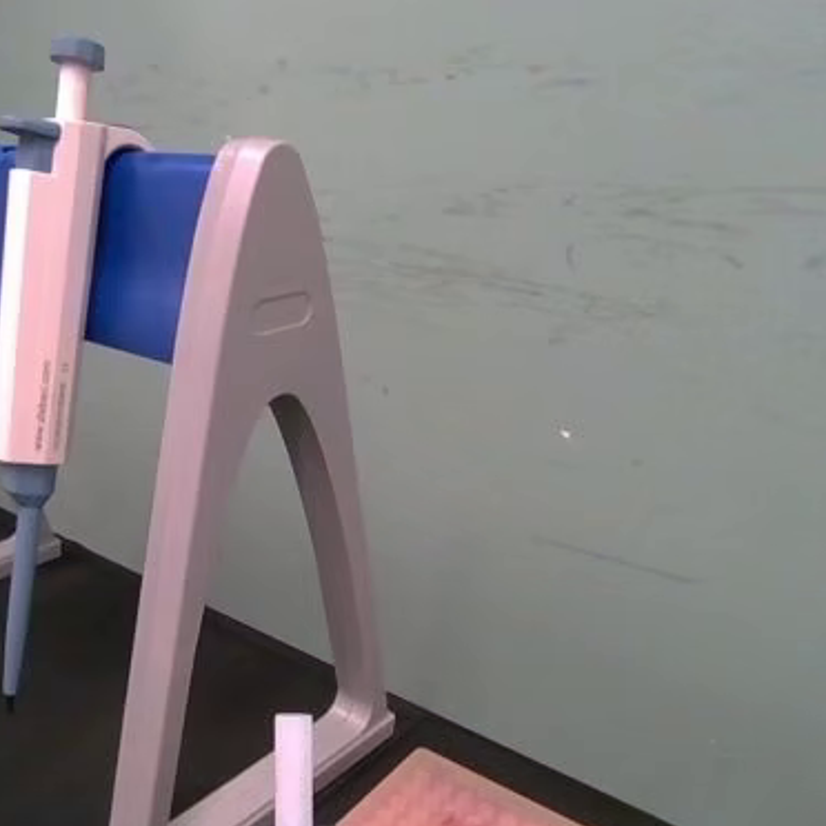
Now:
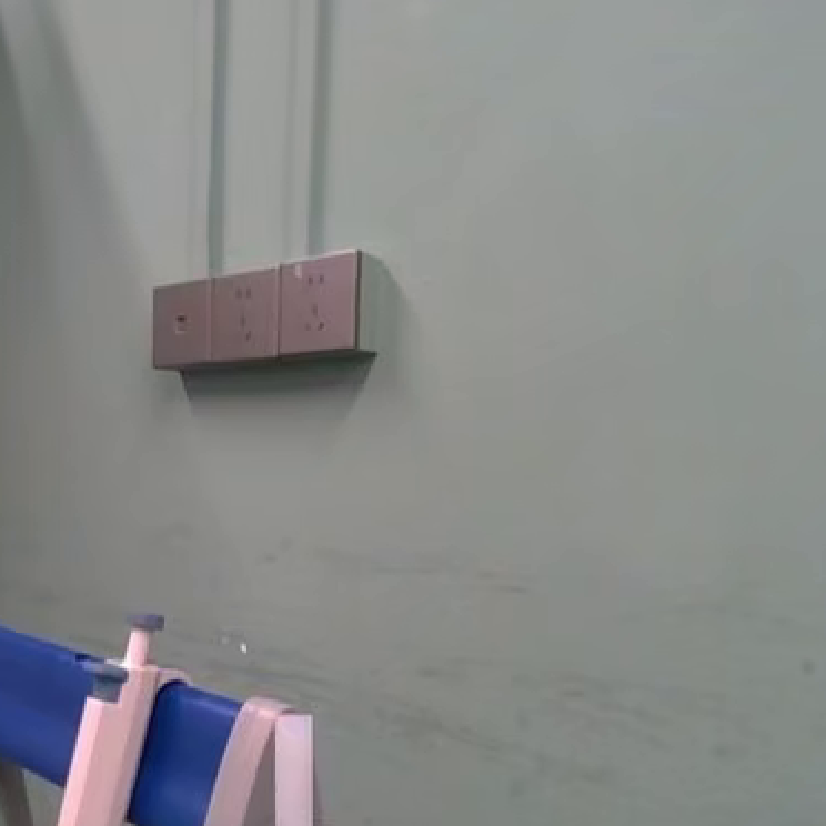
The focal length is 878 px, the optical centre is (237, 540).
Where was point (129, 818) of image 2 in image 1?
[88, 334]
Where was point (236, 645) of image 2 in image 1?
hidden
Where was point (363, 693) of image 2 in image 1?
[378, 246]
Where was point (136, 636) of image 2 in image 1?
[67, 77]
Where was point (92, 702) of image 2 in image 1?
[17, 174]
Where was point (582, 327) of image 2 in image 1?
out of view
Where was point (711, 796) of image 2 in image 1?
[794, 318]
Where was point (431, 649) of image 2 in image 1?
[462, 178]
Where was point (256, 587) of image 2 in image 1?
[247, 129]
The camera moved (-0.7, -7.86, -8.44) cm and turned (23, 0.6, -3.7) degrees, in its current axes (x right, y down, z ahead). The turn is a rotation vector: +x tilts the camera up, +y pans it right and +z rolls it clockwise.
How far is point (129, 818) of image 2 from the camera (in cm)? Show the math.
In image 1: (88, 334)
Lens distortion: small
Corrected for the turn = (88, 334) rotated by (-23, -0.6, 3.7) degrees = (83, 682)
Parallax in y = 682 - 818 = -136 px
Pixels from centre = 682 - 540 = 142 px
Depth = (focal length * move down - pixels from centre * move ahead) / parallax = (878 * (-7.86) - 142 * (-8.44)) / (-136) = (-6901.08 - (-1198.48)) / (-136) = -5702.6 / (-136) = 41.9 cm
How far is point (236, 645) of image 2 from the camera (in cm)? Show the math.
In image 1: hidden, so can't triangulate
Depth by eye: about 90.5 cm
